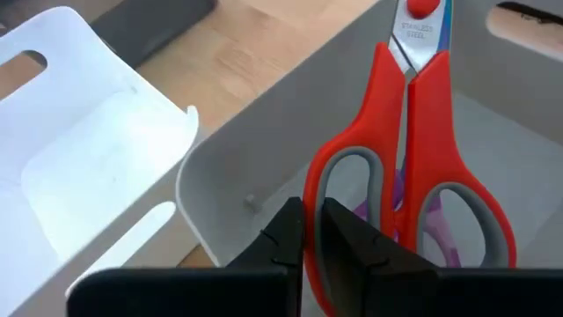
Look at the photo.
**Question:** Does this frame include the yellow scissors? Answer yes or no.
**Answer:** No.

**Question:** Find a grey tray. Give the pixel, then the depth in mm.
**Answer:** 265,158, 165 mm

